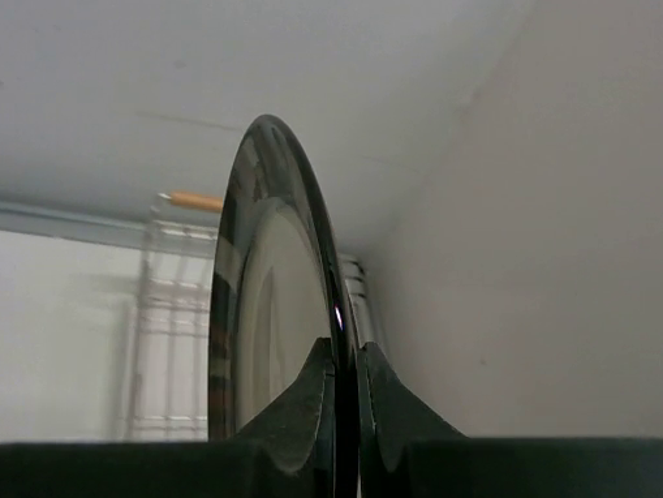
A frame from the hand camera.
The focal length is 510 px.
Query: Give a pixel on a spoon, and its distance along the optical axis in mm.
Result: This image doesn't seem to have a spoon in it.
